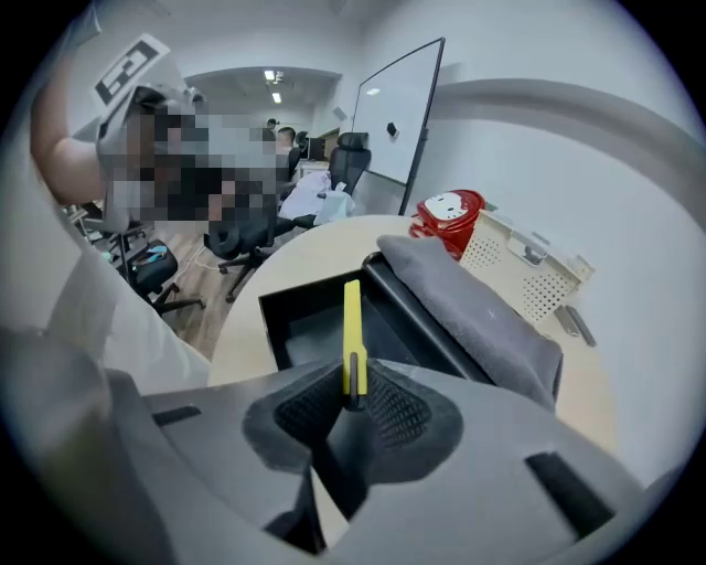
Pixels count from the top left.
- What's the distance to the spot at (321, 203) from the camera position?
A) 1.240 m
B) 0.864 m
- A) 1.240 m
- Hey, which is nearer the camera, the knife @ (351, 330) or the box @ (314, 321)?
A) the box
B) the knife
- B) the knife
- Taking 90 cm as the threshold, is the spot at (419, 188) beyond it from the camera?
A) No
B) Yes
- B) Yes
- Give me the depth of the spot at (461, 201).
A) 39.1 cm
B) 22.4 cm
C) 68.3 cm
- A) 39.1 cm
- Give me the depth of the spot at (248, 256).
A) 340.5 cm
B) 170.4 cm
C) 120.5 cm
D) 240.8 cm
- C) 120.5 cm
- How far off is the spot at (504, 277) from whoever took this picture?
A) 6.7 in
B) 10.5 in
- B) 10.5 in
